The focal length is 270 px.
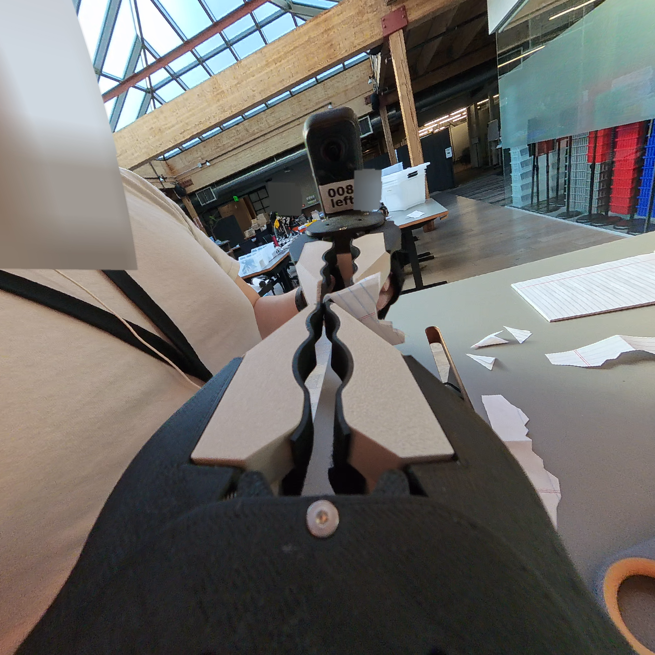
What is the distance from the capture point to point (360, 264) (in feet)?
0.595

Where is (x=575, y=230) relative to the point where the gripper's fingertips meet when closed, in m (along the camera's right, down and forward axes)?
(2.759, -1.069, 2.900)

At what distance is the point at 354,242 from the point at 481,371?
0.221 meters

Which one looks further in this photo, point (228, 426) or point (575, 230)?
point (575, 230)

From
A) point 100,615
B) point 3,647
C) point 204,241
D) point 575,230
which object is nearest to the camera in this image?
point 100,615

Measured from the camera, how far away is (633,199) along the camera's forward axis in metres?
2.692

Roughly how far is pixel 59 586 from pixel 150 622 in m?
0.188

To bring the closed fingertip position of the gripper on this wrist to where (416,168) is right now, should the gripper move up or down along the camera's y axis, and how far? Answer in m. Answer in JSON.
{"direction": "up", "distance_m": 1.804}

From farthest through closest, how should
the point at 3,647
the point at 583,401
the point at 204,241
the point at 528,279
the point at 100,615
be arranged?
the point at 528,279
the point at 204,241
the point at 583,401
the point at 3,647
the point at 100,615

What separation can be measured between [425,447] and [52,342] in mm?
218

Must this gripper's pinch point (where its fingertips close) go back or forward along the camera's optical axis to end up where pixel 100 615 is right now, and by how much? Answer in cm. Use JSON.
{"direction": "back", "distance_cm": 11.3}

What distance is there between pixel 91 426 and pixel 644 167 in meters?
4.116

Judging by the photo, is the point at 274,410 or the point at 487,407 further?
the point at 487,407

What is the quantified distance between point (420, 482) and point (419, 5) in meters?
5.854

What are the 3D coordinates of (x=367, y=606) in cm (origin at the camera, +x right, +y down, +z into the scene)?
(0.6, 4.1, 4.1)

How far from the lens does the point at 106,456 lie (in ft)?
0.557

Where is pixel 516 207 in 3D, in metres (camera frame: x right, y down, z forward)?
(3.166, -2.016, 4.608)

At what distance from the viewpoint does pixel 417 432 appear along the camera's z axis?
0.070 m

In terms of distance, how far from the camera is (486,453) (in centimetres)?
6.5

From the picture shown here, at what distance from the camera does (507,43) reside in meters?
3.598

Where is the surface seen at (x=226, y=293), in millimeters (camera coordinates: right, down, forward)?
(-115, -39, 313)

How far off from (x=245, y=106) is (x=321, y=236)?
223.26 inches

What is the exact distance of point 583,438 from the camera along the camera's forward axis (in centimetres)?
21.9

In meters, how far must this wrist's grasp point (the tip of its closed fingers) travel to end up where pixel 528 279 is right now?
0.455

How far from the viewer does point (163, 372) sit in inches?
8.51

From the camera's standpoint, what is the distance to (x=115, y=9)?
4.485 m

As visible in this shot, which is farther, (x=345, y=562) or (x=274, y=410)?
(x=274, y=410)
